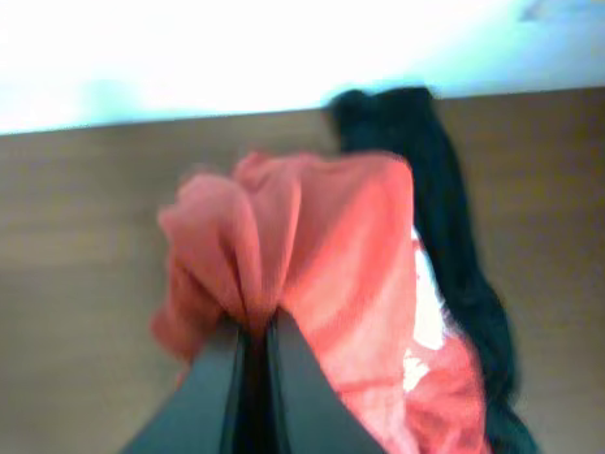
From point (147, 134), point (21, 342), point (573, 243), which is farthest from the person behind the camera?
point (573, 243)

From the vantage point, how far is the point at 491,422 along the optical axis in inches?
15.35

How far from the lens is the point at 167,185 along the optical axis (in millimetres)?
440

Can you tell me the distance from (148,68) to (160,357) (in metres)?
0.273

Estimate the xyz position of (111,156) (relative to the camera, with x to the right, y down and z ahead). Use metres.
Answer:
(-0.207, -0.076, 0.436)

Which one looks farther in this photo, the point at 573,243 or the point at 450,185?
the point at 573,243

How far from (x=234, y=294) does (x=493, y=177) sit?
475 millimetres

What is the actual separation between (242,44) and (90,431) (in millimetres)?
378

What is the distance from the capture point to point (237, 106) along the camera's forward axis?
460mm

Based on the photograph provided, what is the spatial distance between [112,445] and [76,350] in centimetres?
9.5

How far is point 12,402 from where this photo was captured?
36.4 centimetres

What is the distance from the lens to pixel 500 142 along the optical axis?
518 mm

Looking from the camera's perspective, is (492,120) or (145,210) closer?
(145,210)

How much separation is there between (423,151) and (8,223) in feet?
1.443

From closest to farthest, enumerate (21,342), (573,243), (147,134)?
(21,342) < (147,134) < (573,243)

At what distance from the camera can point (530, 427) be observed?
1.442 ft

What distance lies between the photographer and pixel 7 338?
0.376 m

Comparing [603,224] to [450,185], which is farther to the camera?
[603,224]

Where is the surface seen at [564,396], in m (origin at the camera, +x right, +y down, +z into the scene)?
(0.261, 0.170, 0.453)

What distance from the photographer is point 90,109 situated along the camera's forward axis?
0.419 metres

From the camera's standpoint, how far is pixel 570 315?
47.7cm

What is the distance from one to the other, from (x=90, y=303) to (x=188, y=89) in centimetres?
23.6

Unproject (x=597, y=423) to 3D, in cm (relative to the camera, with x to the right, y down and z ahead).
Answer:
(29.1, 19.5, 45.2)
